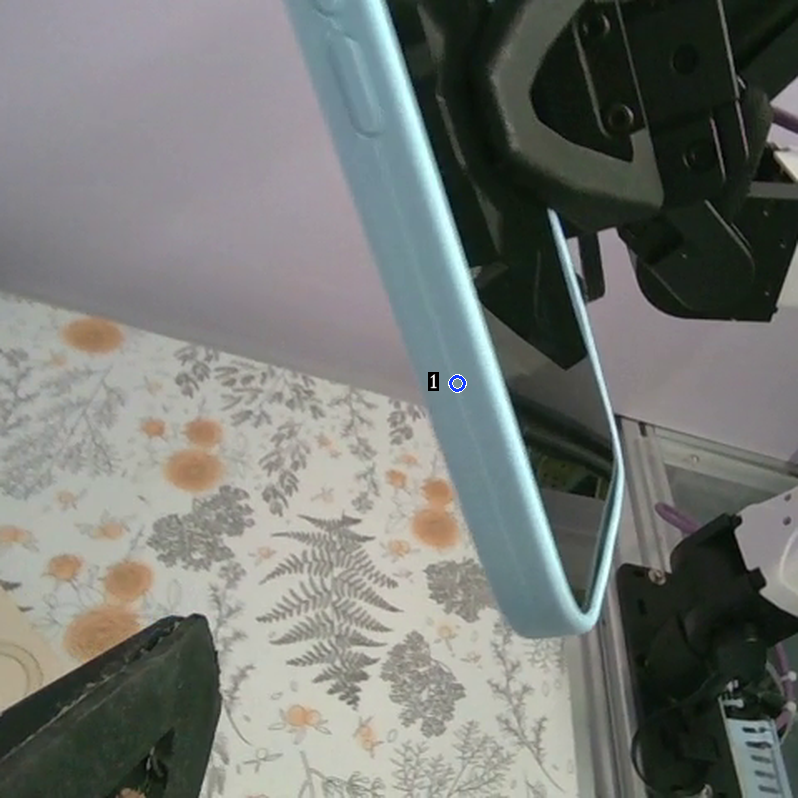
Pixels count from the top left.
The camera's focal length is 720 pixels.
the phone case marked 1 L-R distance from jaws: Left by 0.3 in.
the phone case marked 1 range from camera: 3.9 in.
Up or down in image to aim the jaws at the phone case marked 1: Up.
